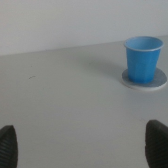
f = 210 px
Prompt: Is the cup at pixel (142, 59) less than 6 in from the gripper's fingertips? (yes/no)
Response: no

